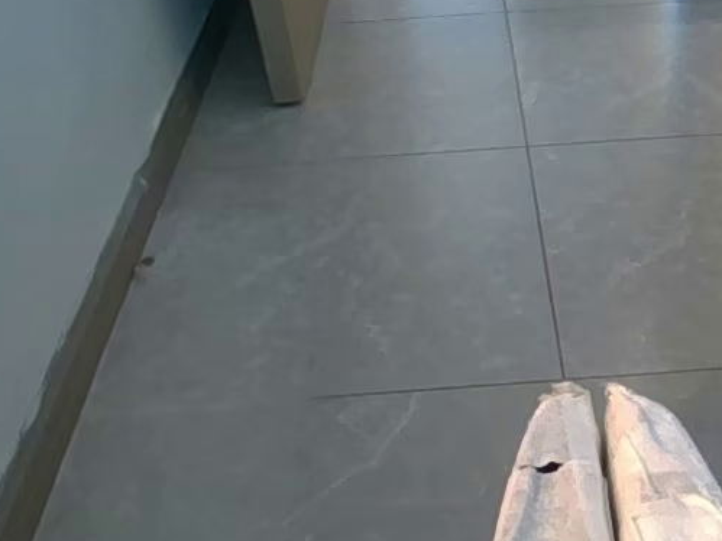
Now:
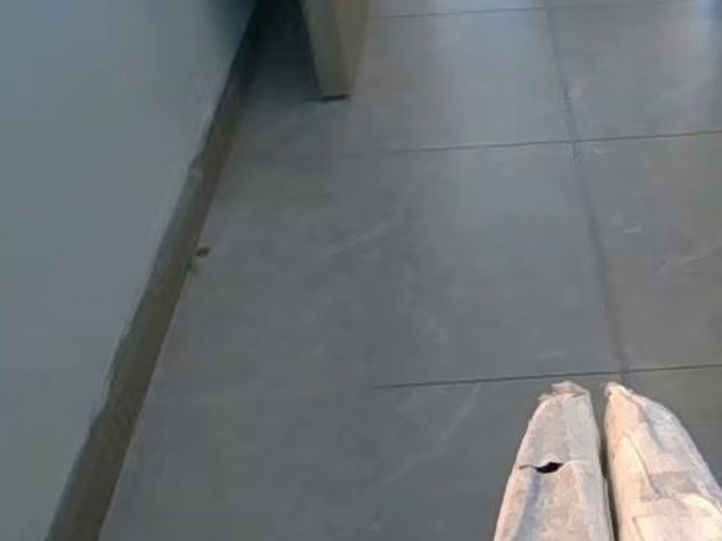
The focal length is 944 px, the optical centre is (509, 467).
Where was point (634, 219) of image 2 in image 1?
[582, 225]
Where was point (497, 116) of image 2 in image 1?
[449, 122]
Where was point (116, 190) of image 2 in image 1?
[50, 201]
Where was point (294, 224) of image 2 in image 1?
[240, 233]
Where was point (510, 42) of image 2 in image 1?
[466, 47]
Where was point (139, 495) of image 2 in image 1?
[71, 509]
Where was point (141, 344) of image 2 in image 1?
[77, 356]
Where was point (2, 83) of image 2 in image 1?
out of view
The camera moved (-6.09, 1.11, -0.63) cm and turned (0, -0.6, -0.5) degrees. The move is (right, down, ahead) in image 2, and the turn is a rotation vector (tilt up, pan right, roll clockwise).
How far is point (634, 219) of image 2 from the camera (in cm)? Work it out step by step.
Match in image 1: (582, 225)
Lens distortion: small
Without the rotation = (582, 225) rotated by (0, 0.6, 0.5) degrees = (594, 225)
Parallax in x = 594 - 634 = -40 px
Pixels from centre = 594 - 509 = 85 px
Depth = (focal length · move right - pixels from centre · move ahead) / parallax = (944 · (-6.09) - 85 · (-0.63)) / (-40) = (-5748.96 - (-53.55)) / (-40) = -5695.41 / (-40) = 142.4 cm
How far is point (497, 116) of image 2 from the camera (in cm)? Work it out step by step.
Match in image 1: (449, 122)
Lens distortion: small
Without the rotation = (449, 122) rotated by (0, 0.6, 0.5) degrees = (462, 122)
Parallax in x = 462 - 497 = -35 px
Pixels from centre = 462 - 509 = -47 px
Depth = (focal length · move right - pixels from centre · move ahead) / parallax = (944 · (-6.09) - (-47) · (-0.63)) / (-35) = (-5748.96 - 29.61) / (-35) = -5778.57 / (-35) = 165.1 cm
